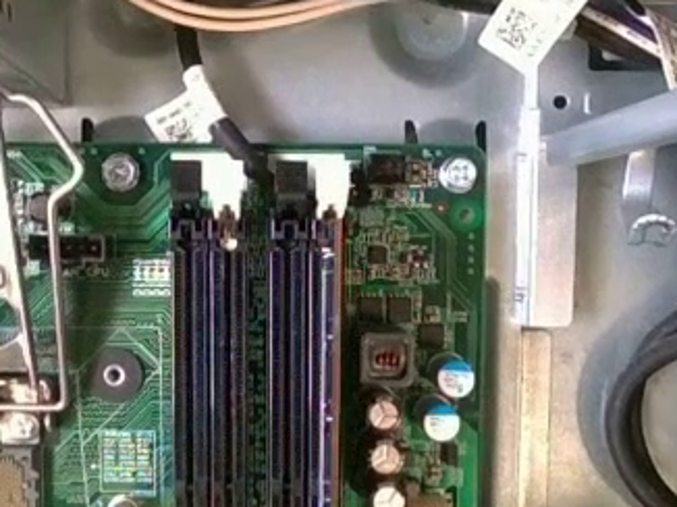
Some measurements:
Along the camera's viewing axis, the spot at 314,350 is 165 mm out.
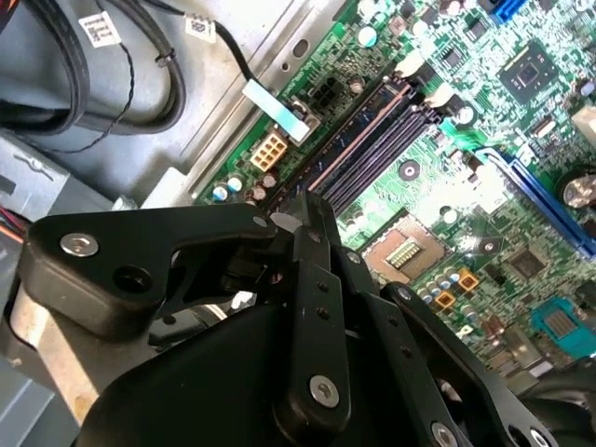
Along the camera's viewing axis, the spot at 419,17 is 168 mm out.
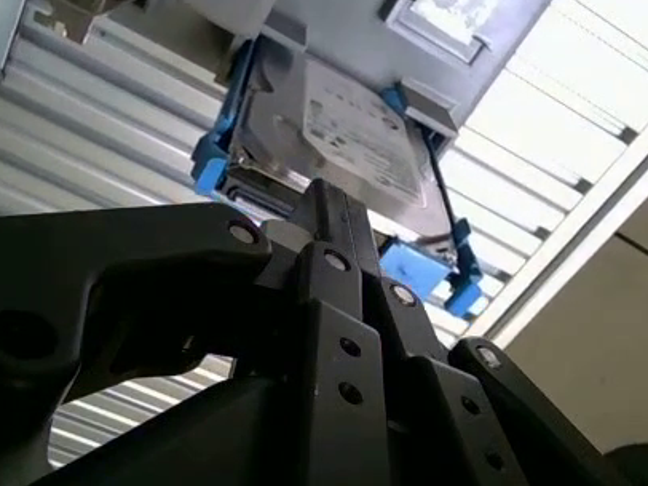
Along the camera's viewing axis, the spot at 409,67 is 346 mm out.
